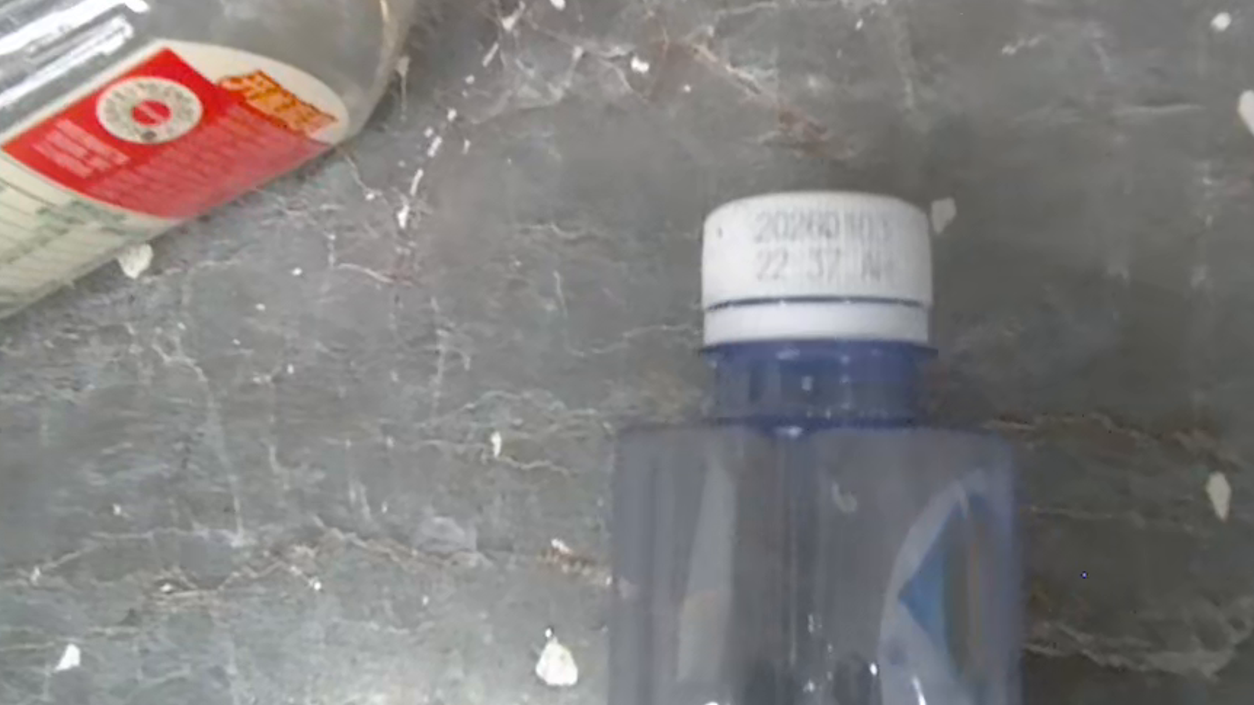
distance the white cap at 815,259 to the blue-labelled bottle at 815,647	4.4 cm.
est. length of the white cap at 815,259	3.0 cm.
